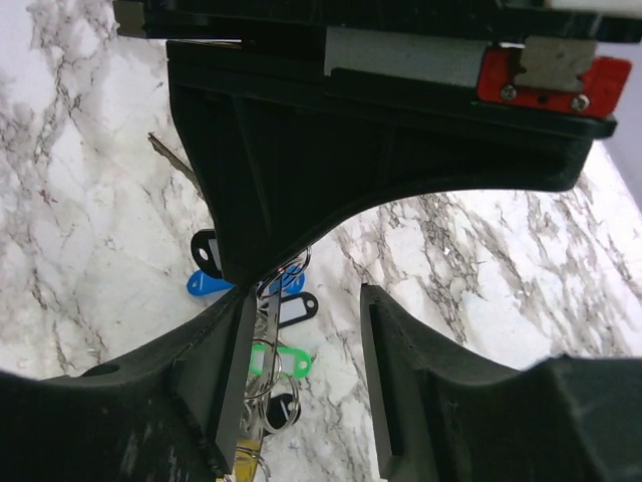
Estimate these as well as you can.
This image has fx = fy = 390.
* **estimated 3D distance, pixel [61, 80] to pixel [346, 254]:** 11.0 inches
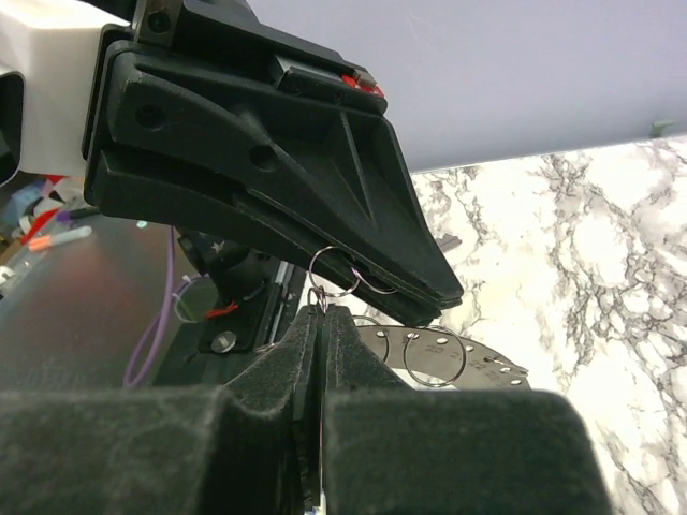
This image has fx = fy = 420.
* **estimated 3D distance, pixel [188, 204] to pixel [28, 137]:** 2.0 inches
